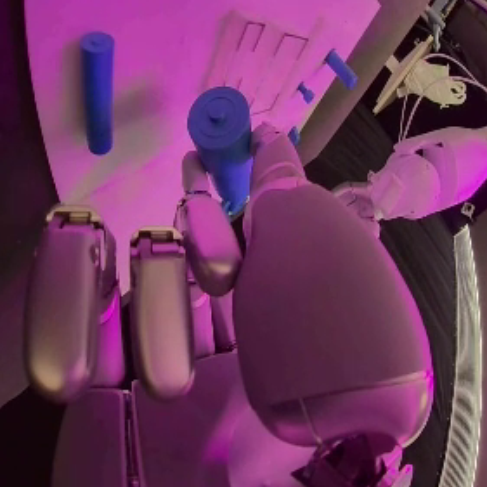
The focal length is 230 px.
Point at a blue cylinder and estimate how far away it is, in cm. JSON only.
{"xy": [99, 49], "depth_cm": 7.0}
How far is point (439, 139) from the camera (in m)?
0.32
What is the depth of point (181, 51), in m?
0.12
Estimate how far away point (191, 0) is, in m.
0.10
